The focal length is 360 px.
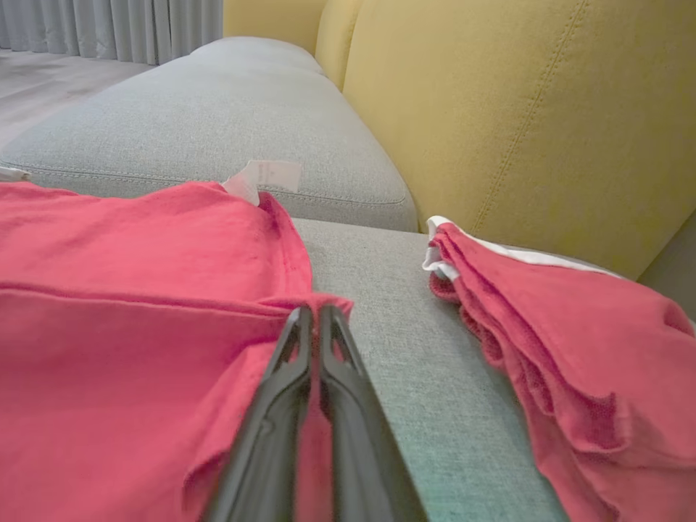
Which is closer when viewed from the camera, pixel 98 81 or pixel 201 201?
pixel 201 201

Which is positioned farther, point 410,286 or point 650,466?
point 410,286

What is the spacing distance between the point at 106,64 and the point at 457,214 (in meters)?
3.310

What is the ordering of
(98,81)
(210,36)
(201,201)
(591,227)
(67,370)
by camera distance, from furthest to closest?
(210,36)
(98,81)
(591,227)
(201,201)
(67,370)

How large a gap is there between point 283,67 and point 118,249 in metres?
1.162

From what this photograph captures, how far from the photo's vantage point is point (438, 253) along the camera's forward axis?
8.26 inches

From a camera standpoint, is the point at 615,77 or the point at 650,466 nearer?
the point at 650,466

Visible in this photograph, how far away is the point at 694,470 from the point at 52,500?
0.673 feet

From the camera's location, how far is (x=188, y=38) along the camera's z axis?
2.917 metres

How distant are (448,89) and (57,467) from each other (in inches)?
22.04

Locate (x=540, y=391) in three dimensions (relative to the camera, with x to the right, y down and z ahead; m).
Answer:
(0.072, 0.049, 0.137)

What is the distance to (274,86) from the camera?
0.831 m

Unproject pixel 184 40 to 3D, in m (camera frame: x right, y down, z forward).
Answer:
(-1.340, -1.808, 2.921)

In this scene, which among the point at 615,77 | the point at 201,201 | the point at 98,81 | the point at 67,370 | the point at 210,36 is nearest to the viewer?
the point at 67,370

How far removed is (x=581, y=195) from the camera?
42.7 cm

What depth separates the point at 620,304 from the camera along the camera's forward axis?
185mm

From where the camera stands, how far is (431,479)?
12.1 cm

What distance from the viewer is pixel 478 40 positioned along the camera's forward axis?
0.461m

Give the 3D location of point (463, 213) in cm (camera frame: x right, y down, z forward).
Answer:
(14.2, -5.8, 46.6)

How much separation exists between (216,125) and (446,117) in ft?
1.026

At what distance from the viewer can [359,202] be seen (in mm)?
458

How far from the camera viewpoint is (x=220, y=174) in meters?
0.419

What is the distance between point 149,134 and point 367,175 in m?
0.284
